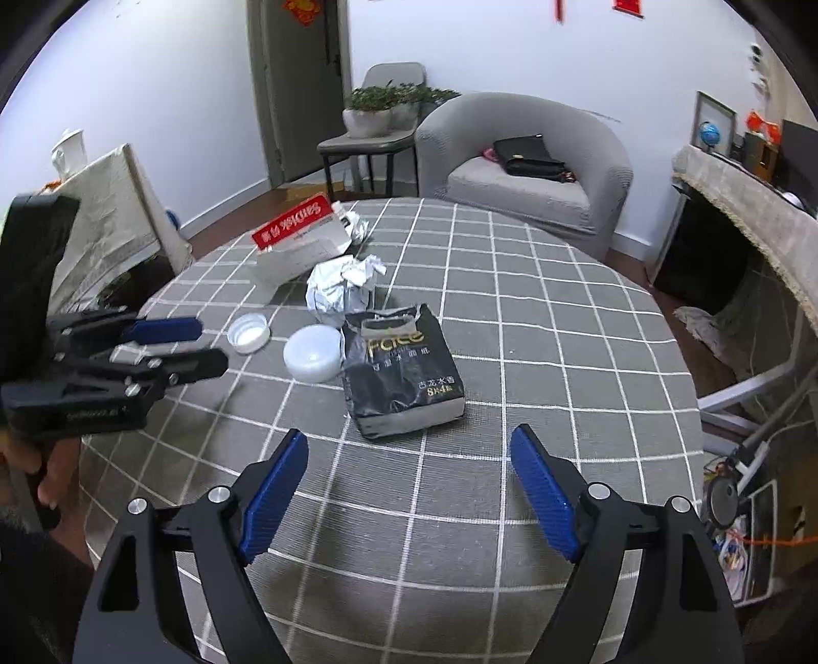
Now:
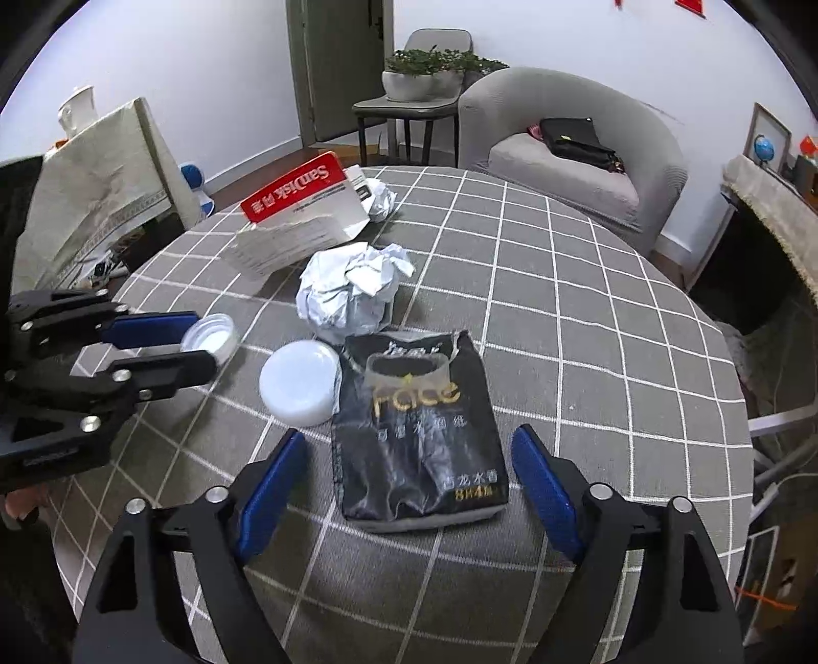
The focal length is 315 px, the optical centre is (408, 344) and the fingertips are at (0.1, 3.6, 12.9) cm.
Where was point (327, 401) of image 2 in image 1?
[334, 360]
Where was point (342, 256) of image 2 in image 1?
[336, 264]
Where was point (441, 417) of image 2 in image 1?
[413, 349]
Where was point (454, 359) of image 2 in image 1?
[418, 318]
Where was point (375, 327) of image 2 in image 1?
[363, 311]
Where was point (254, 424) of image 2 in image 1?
[280, 387]
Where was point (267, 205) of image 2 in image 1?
[274, 235]
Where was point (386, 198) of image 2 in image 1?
[361, 226]
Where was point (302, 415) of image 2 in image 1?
[317, 371]
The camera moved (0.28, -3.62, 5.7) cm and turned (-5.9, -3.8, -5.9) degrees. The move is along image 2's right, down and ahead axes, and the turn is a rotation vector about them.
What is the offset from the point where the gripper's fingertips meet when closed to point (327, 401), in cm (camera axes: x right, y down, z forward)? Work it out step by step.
Same point in image 1: (334, 360)
Lens distortion: small
Corrected for the turn = (334, 360) rotated by (5.9, 3.8, 5.9) degrees = (356, 321)
Disparity in y = 321 - 401 = -80 px
Pixels from centre = 321 - 344 = -23 px
Depth = (focal length * move down - pixels from centre * move ahead) / disparity = (315 * (-3.62) - (-23) * 5.7) / (-80) = (-1140.3 - (-131.1)) / (-80) = -1009.2 / (-80) = 12.6 cm
Right of the camera = (x - centre x) * depth / focal length = (327 - 408) * 12.6 / 315 = -3.2 cm
Down from the camera = (y - centre y) * depth / focal length = (401 - 344) * 12.6 / 315 = 2.3 cm
Offset = (right, down, depth) - fingertips = (-3.2, 2.3, 12.6) - (0.1, 3.6, 12.9) = (-3.3, -1.3, -0.3) cm
Between the fingers? maybe
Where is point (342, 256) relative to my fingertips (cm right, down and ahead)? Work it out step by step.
Same point in image 1: (336, 264)
Lens distortion: small
Corrected for the turn = (336, 264) rotated by (5.9, 3.8, 5.9) degrees = (366, 224)
Disparity in y = 224 - 256 = -32 px
Pixels from centre = 224 - 344 = -120 px
Depth = (focal length * move down - pixels from centre * move ahead) / disparity = (315 * (-3.62) - (-120) * 5.7) / (-32) = (-1140.3 - (-684)) / (-32) = -456.3 / (-32) = 14.3 cm
Right of the camera: about -3.1 cm
Down from the camera: about -4.1 cm
Offset = (right, down, depth) - fingertips = (-3.1, -4.1, 14.3) - (0.1, 3.6, 12.9) = (-3.2, -7.7, 1.4) cm
Between the fingers? no
